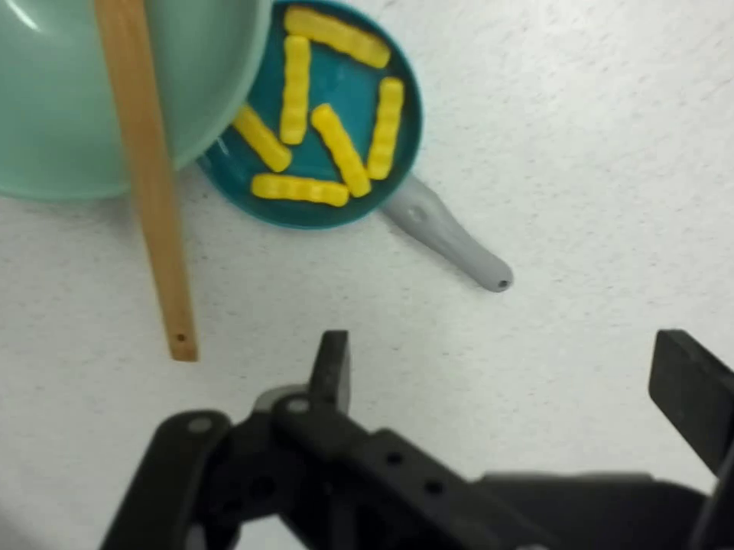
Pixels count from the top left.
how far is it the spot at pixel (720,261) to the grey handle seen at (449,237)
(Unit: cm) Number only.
19.7
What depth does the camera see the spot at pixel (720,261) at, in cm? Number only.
36.5
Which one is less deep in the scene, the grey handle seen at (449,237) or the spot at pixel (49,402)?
grey handle seen at (449,237)
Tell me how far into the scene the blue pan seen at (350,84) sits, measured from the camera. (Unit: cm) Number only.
28.9
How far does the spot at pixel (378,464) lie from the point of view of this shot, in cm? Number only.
9.0
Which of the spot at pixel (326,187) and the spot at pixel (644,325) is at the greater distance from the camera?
spot at pixel (644,325)
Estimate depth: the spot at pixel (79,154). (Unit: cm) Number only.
25.1
